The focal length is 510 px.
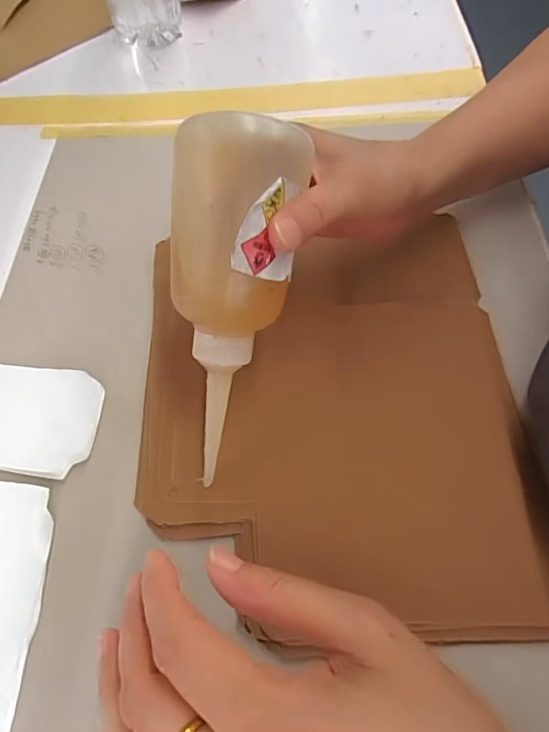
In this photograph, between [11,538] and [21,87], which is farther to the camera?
[21,87]

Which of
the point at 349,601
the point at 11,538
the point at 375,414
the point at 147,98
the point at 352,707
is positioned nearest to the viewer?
the point at 352,707

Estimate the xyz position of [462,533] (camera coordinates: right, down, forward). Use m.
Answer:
(0.090, 0.080, 0.265)

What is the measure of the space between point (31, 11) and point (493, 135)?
499 millimetres

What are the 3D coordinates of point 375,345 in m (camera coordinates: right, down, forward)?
(0.058, -0.013, 0.305)

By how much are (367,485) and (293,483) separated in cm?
3.8

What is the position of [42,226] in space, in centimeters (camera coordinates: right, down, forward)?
(-17.4, -10.5, 35.8)

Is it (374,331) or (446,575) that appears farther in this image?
(374,331)

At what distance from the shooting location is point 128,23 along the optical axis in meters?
0.451

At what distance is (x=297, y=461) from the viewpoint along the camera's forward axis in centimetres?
27.9

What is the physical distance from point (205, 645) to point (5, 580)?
13.9 centimetres

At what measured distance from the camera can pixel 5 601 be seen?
0.240 metres

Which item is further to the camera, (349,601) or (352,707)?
(349,601)

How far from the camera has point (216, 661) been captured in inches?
6.14

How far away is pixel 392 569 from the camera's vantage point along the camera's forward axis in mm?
257

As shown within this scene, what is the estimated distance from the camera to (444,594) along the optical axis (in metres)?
0.252

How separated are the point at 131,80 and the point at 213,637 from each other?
18.37 inches

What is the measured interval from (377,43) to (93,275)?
356mm

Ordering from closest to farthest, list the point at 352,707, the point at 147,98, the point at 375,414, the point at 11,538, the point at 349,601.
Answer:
the point at 352,707
the point at 349,601
the point at 11,538
the point at 375,414
the point at 147,98

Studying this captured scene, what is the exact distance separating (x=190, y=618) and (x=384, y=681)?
0.198ft

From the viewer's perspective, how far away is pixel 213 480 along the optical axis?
27.2 centimetres

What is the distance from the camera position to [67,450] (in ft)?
0.883

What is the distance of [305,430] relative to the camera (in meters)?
0.285
